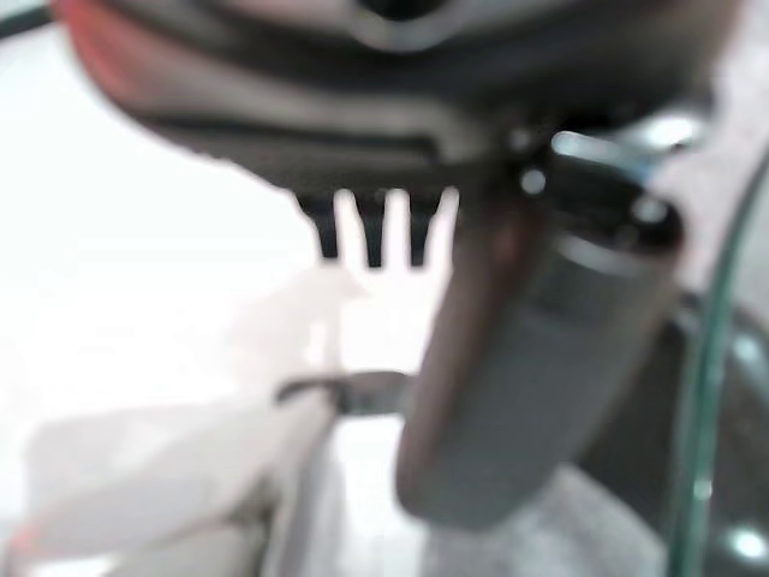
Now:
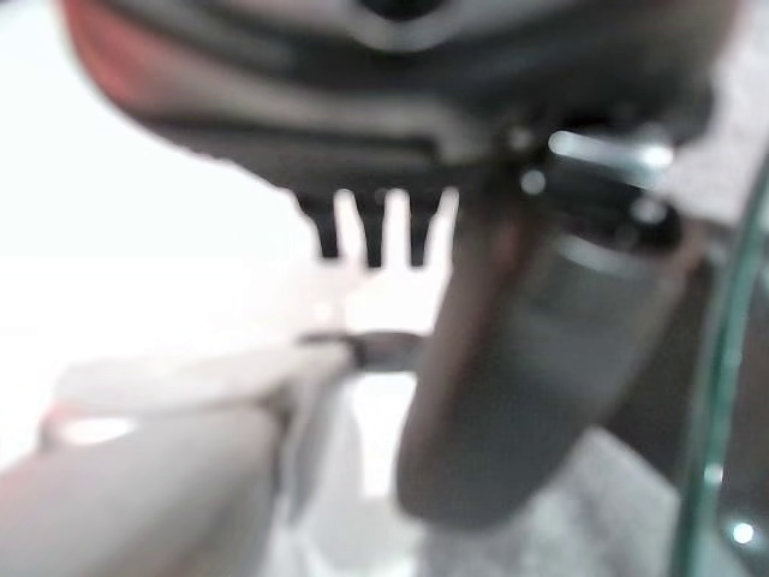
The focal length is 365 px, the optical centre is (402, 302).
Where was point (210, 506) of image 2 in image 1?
out of view
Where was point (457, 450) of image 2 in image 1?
on the gripper
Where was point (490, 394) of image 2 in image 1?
on the gripper
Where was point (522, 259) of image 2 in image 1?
on the gripper
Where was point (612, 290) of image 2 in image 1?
on the gripper
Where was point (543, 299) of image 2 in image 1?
on the gripper
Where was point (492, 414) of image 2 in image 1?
on the gripper
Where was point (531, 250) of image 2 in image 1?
on the gripper
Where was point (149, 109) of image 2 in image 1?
on the gripper
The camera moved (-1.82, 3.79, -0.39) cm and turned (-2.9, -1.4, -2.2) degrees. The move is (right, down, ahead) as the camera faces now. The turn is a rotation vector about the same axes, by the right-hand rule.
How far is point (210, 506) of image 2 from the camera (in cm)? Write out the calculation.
Same point in image 1: out of view, so can't triangulate
Depth by eye: about 10.7 cm
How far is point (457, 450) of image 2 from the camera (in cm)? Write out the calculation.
Same point in image 1: it moves with the camera, so can't triangulate
Depth by eye: about 6.2 cm
